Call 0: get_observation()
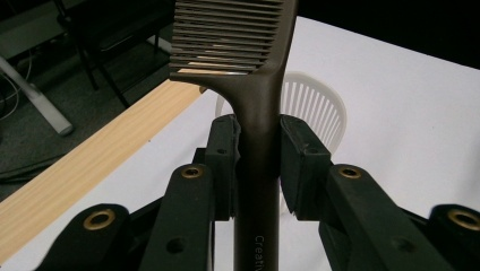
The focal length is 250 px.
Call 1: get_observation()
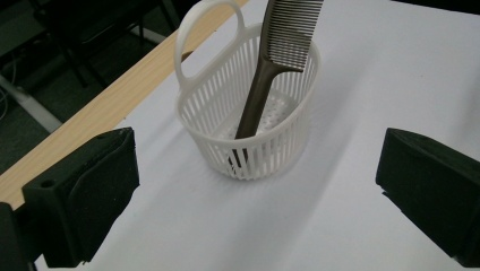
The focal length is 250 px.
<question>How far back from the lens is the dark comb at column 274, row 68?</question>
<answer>The camera is separated from the dark comb at column 274, row 68 by 228 mm.</answer>
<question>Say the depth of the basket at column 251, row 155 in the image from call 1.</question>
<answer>From where the picture was taken, the basket at column 251, row 155 in the image from call 1 is about 197 mm away.</answer>
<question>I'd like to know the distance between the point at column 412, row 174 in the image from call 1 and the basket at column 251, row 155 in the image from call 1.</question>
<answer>Measured point to point, the point at column 412, row 174 in the image from call 1 and the basket at column 251, row 155 in the image from call 1 are 128 mm apart.</answer>
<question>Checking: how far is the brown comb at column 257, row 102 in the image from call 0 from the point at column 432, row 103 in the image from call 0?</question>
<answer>Measured point to point, the brown comb at column 257, row 102 in the image from call 0 and the point at column 432, row 103 in the image from call 0 are 373 mm apart.</answer>
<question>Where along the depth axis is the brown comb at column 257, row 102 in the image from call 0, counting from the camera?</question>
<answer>From the lens, the brown comb at column 257, row 102 in the image from call 0 is about 100 mm away.</answer>
